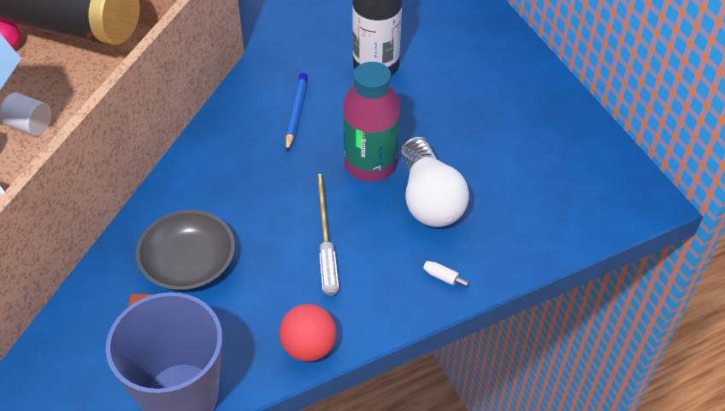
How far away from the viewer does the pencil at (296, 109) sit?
889 mm.
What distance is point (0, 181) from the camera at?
839 mm.
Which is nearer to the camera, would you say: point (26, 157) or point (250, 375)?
Point (250, 375).
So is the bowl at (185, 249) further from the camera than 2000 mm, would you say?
No.
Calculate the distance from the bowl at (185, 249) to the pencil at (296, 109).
180 mm.
